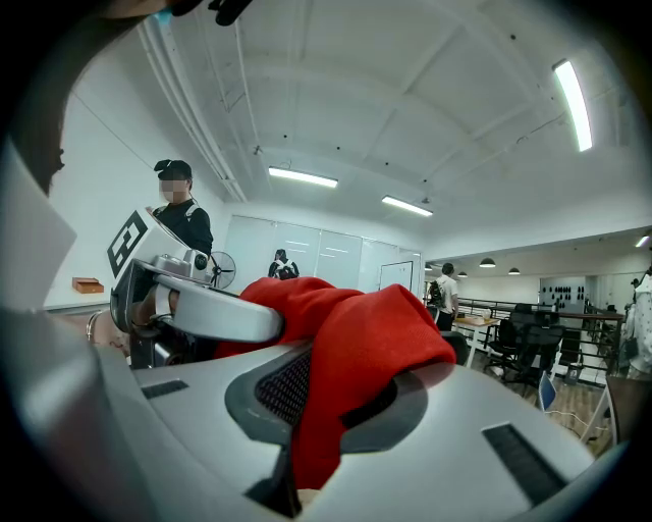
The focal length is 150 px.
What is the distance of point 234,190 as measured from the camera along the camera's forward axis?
3033mm

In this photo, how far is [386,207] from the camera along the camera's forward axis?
4339mm

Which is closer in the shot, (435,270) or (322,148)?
(322,148)

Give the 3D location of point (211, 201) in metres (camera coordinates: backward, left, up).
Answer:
(-2.953, 2.731, 1.399)

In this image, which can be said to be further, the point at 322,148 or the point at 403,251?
the point at 403,251

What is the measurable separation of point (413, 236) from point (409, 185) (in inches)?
72.31

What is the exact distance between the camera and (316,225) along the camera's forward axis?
3.99m

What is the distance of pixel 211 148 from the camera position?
5.619 feet

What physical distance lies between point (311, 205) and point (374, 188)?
1747 mm

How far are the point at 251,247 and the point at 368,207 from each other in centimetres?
342.0

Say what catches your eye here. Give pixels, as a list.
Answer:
- garment (356, 343)

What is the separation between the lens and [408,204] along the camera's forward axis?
2.93 meters

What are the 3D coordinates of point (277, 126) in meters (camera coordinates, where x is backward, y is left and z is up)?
(-2.423, 1.018, 2.693)

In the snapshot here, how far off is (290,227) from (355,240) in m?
1.76

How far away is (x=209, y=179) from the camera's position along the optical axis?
2.74 metres

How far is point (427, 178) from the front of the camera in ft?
10.51

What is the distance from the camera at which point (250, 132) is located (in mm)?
2406

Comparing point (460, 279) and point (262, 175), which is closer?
point (262, 175)
